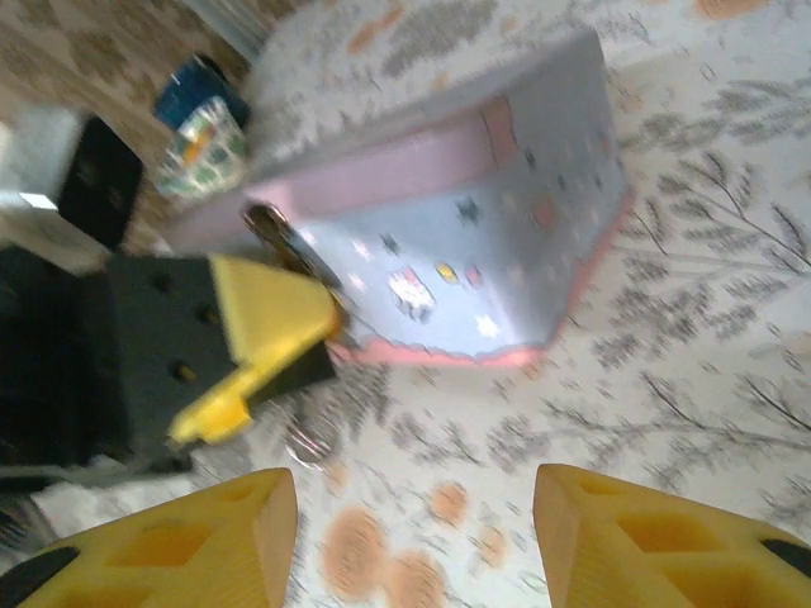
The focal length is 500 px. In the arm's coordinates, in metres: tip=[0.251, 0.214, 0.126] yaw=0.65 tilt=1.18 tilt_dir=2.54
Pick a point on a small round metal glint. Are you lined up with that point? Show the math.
Small round metal glint: at (307, 445)
Where the gripper would land, going straight down: (618, 564)
Error right in the picture ≈ -0.161 m
Error up in the picture ≈ 0.079 m
Picture right, in the arm's axes = (cos(yaw), sin(yaw)) = (cos(0.65), sin(0.65)) = (0.796, 0.605)
Picture up, in the arm's axes = (-sin(yaw), cos(yaw)) = (-0.605, 0.796)
Move = error right · picture right + error up · picture up = -0.161 · (0.796, 0.605) + 0.079 · (-0.605, 0.796) = (-0.176, -0.035) m
Target = tip + move = (0.251, 0.214) + (-0.176, -0.035) = (0.075, 0.179) m
Distance to move = √((-0.176)² + (-0.035)²) = 0.179 m
Lined up (within 0.02 m)? 0.179 ≥ 0.02, so no
